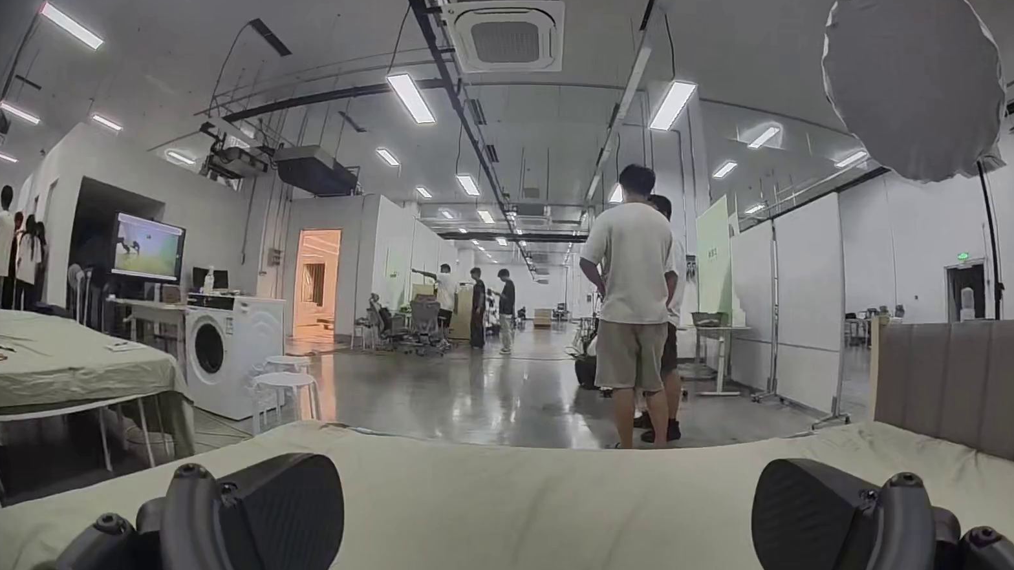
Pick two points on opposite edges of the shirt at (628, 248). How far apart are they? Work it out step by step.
Real size ~ 69.4 cm
Endpoints: (628, 202), (628, 323)
Size in the image = 323 - 202 = 121 px
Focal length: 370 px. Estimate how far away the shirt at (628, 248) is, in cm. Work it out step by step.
Depth = focal length * real size / size in the image = 370 * 69.4 / 121 = 212.2 cm
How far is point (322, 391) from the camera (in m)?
3.023
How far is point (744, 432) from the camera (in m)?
2.291
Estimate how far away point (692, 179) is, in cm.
605.7
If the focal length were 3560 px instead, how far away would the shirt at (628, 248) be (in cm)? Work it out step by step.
Depth = focal length * real size / size in the image = 3560 * 69.4 / 121 = 2041.9 cm
